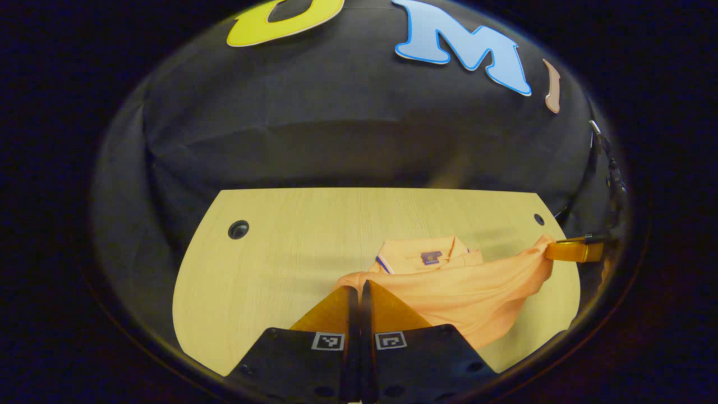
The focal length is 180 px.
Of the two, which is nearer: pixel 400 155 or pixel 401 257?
pixel 401 257

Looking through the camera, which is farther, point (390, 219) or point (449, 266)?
point (390, 219)

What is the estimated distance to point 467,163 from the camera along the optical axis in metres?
0.444

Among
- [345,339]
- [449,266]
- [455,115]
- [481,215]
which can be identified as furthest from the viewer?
[481,215]

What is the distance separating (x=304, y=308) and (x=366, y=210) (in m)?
0.284

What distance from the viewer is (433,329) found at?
63 mm

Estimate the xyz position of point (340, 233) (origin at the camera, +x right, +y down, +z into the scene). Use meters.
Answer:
(-0.040, 0.066, 0.380)

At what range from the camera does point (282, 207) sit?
434mm

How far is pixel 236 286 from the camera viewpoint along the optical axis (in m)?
0.257

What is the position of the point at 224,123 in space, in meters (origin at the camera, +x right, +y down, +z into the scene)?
(-0.365, -0.253, 0.334)

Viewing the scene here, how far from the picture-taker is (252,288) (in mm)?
260

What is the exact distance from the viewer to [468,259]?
29.7cm

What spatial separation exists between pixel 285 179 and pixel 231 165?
19.0 centimetres

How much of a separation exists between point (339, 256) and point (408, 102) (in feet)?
1.319

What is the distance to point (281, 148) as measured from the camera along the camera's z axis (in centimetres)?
40.4

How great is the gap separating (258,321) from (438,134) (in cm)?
59.1

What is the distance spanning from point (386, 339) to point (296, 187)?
49.9cm

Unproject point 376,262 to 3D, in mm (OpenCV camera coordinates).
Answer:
(33, 122, 323)

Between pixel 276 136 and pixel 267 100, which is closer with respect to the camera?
pixel 267 100

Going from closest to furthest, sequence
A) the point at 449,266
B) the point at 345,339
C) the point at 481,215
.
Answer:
1. the point at 345,339
2. the point at 449,266
3. the point at 481,215

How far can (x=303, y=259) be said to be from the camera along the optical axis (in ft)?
1.063

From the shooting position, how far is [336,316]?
8.8 centimetres

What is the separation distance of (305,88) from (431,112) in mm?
294
